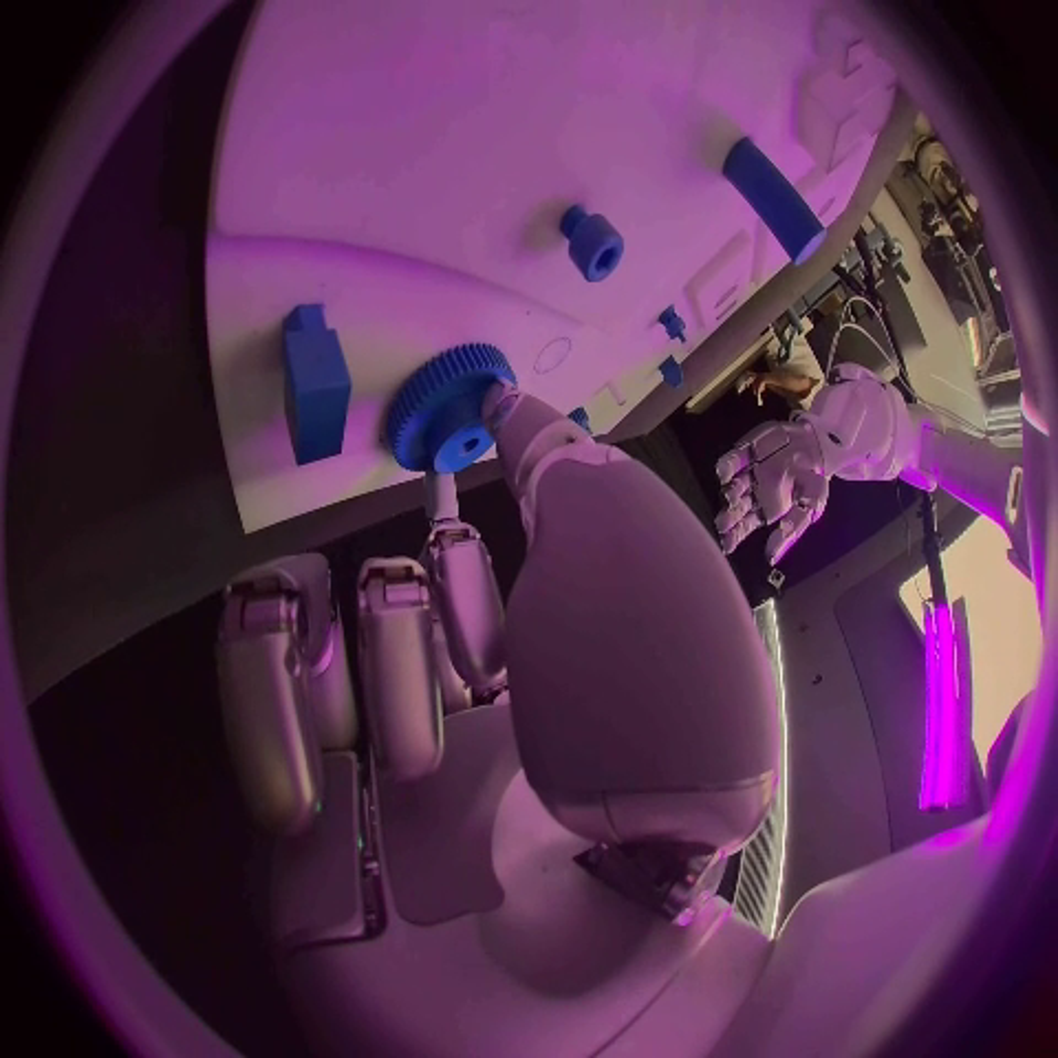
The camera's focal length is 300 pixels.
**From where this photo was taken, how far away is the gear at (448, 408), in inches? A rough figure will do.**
4 inches.

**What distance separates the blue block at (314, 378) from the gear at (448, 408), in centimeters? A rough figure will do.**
7 centimeters.

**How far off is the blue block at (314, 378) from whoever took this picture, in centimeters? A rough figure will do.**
5 centimeters.

